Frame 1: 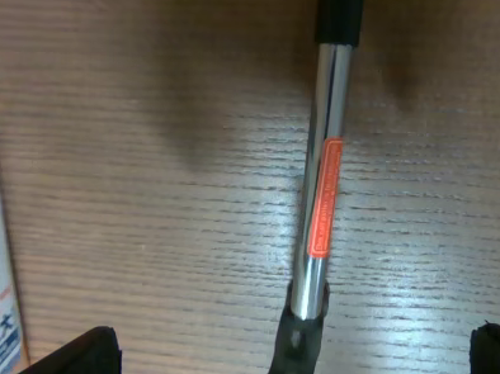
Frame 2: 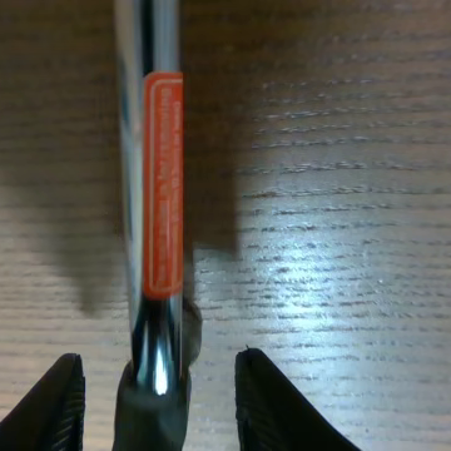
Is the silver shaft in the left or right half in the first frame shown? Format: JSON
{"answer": "right"}
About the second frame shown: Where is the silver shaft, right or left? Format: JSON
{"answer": "left"}
